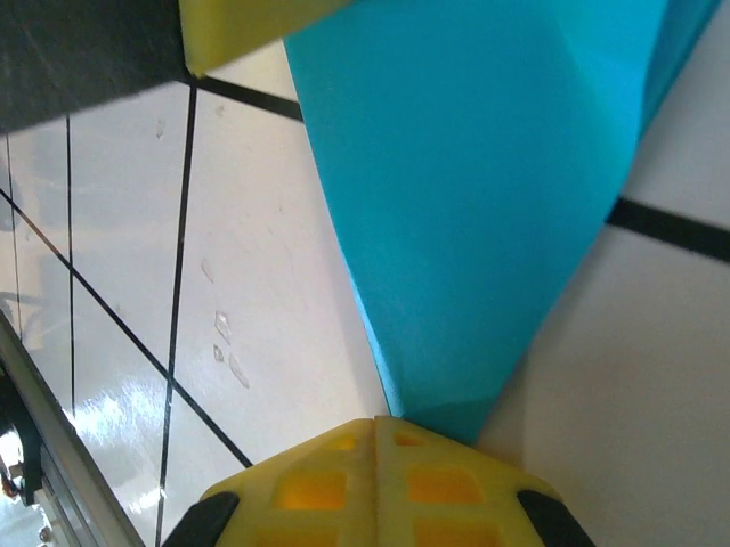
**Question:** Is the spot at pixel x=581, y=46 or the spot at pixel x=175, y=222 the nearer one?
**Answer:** the spot at pixel x=581, y=46

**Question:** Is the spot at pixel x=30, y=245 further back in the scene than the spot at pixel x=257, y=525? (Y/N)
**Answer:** Y

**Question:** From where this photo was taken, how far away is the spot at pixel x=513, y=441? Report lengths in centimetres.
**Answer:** 7.6 cm

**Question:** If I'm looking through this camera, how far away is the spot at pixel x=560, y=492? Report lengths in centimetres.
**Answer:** 7.2 cm

